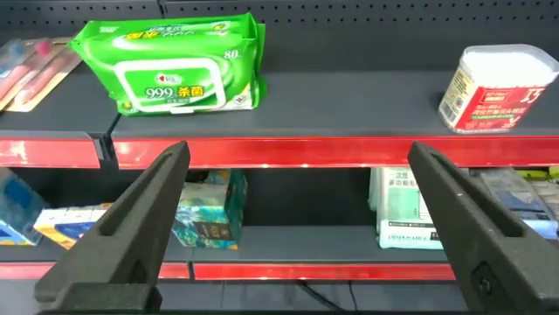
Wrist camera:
**How far away does the standing tub at [499, 87] sit from the point where this was shot? Round it.**
About 29 centimetres.

**how long is the green wipes pack at [171, 66]
Round it.**
About 19 centimetres.

**How broad is the green wipes pack at [171, 66]? Round it.**
About 11 centimetres.

**What's the distance to the green wipes pack at [171, 66] from the camera position? Round it.**
About 31 centimetres.

